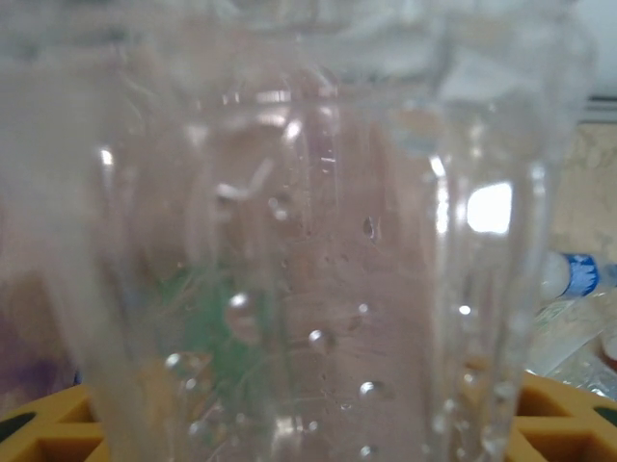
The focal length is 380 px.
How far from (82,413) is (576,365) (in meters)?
0.556

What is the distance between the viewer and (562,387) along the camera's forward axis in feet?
0.227

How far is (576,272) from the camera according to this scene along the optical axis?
43.4 centimetres

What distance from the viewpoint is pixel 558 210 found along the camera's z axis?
531 millimetres

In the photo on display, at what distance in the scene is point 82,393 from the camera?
0.234ft

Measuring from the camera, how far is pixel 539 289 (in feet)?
1.474

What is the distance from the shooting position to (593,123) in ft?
1.985

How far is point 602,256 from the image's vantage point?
1.699 feet

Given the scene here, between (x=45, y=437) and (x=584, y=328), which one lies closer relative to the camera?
(x=45, y=437)

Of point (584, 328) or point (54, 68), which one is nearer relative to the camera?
point (54, 68)

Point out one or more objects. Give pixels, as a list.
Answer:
- clear plastic bottle (318, 250)

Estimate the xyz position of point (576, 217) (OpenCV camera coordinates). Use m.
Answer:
(0.389, -0.017, 0.533)

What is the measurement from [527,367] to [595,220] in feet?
0.831

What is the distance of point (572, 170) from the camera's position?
0.561 m

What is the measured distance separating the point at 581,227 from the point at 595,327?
14.0 centimetres

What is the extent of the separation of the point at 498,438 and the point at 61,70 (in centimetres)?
27.9

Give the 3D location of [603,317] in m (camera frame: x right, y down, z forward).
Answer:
(0.392, 0.116, 0.486)

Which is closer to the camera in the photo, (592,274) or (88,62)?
(88,62)
